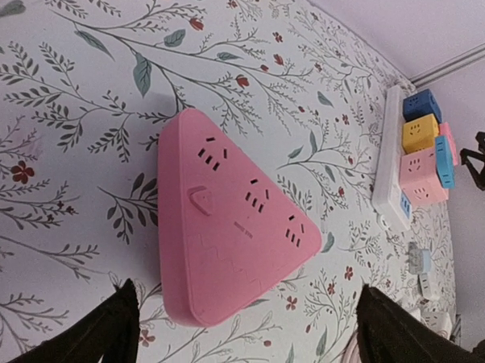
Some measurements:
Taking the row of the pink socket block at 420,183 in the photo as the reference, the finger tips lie below it.
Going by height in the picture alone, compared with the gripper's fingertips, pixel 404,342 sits lower.
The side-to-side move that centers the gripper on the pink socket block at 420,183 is 23.3 cm right.
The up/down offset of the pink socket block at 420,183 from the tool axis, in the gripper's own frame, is 7.2 cm down.
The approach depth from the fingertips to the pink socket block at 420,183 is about 21.8 cm.
